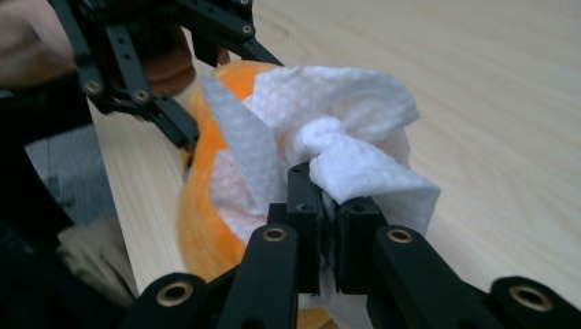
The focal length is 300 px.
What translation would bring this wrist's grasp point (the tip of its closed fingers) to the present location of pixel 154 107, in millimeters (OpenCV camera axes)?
(-75, -34, 33)

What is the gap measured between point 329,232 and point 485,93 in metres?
0.26

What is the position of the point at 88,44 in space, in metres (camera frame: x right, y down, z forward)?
(-0.100, -0.059, 0.146)

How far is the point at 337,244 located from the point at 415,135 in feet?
0.64

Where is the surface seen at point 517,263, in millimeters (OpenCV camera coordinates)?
(133, 58, 173)

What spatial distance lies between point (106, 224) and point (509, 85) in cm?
44.7

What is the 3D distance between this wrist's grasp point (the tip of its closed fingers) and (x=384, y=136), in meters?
0.03

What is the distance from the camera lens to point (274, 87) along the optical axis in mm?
108

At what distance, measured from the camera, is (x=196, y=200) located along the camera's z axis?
0.11 meters

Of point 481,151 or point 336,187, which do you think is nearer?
point 336,187

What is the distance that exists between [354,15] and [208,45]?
0.882 ft

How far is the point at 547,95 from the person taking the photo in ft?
0.82

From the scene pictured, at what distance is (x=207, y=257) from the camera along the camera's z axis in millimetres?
110

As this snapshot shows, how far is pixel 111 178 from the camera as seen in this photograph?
27.7 cm

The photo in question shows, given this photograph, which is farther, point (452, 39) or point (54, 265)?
point (452, 39)

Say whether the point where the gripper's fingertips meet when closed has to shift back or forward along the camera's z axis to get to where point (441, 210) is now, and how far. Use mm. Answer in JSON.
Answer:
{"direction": "forward", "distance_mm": 89}

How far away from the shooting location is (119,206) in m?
0.25

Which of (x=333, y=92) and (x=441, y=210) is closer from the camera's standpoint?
(x=333, y=92)

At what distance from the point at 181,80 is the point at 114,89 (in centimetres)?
6.2

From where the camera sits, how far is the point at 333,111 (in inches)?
4.24

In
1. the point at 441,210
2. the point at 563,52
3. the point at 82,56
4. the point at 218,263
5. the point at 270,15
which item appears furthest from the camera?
the point at 270,15

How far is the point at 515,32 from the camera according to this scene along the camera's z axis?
0.31 metres

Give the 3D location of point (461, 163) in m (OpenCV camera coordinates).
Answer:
(0.128, 0.000, 0.222)

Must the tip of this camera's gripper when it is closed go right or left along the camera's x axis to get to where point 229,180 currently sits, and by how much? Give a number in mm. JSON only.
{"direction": "left", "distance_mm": 30}

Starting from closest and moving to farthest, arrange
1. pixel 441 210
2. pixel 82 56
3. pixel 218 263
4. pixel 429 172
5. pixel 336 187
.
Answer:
pixel 336 187, pixel 218 263, pixel 82 56, pixel 441 210, pixel 429 172

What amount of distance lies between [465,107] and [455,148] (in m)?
0.05

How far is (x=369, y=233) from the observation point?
0.07m
